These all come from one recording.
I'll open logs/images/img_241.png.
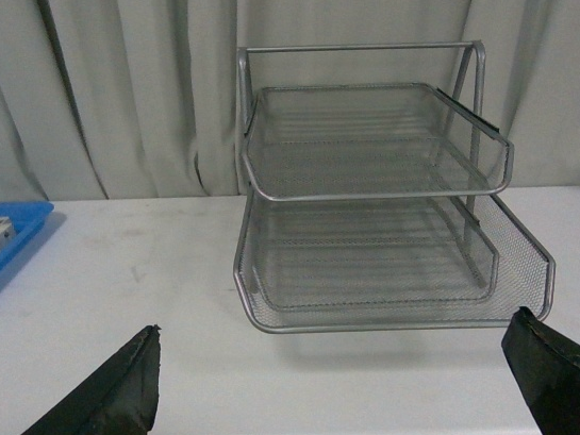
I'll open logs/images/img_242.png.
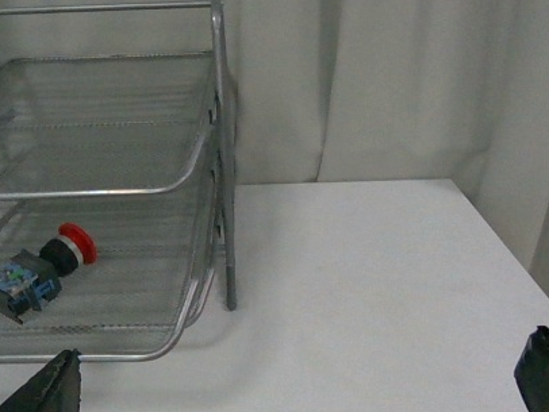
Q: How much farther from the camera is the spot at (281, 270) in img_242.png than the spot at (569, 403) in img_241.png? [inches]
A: 20
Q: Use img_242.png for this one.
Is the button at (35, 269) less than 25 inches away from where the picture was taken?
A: yes
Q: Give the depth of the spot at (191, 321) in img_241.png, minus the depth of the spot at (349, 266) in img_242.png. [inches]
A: -4
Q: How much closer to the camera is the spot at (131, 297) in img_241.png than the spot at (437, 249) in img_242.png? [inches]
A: 4
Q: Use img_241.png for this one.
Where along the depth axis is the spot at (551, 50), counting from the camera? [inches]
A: 23
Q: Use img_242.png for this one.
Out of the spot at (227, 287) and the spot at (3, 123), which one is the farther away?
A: spot at (3, 123)
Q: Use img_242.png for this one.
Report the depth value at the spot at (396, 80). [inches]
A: 28
